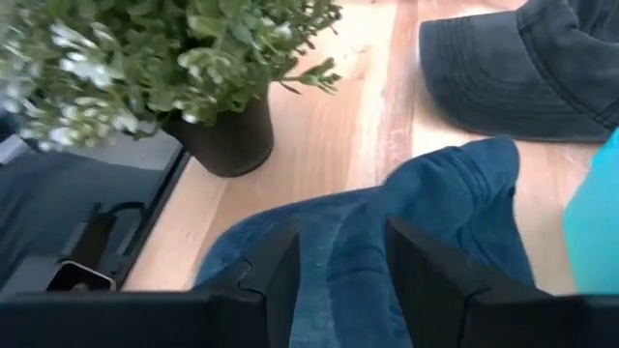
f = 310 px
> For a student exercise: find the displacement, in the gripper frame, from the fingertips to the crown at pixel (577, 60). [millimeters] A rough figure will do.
right: 171 mm, up: 56 mm, forward: 130 mm
